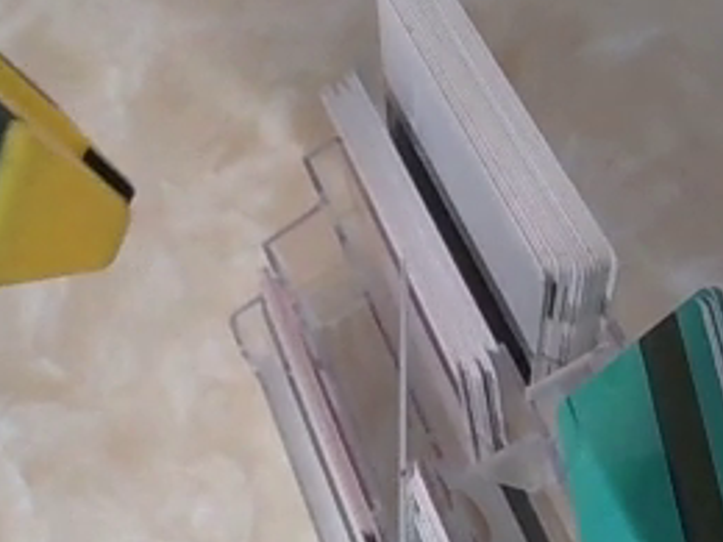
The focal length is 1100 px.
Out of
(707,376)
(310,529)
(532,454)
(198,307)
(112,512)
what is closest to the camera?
(707,376)

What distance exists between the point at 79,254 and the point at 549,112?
18.0cm

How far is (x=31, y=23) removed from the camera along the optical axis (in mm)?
483

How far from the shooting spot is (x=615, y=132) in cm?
34.3

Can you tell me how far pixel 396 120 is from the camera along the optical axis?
0.839ft

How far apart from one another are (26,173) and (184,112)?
0.21m

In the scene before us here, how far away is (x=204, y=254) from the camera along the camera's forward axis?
15.27 inches

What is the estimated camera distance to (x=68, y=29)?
0.47 m

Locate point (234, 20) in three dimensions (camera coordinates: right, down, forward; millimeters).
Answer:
(-49, -98, 433)

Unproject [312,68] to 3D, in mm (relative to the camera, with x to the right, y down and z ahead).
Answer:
(-18, -74, 406)

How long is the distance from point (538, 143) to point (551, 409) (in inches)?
2.09

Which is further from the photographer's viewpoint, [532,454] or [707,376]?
[532,454]

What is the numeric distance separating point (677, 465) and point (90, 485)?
0.780 ft

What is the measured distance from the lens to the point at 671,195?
0.33m

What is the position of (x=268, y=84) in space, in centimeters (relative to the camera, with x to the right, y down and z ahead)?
(-3.4, -6.9, 41.1)

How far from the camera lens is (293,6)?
424 millimetres

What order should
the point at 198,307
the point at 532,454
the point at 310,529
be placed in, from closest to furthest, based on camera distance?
the point at 532,454 → the point at 310,529 → the point at 198,307

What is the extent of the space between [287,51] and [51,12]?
0.424 feet

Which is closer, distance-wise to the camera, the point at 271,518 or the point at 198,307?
the point at 271,518

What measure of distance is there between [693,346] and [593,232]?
3.2cm

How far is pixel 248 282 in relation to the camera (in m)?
0.38

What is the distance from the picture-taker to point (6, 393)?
0.40 metres
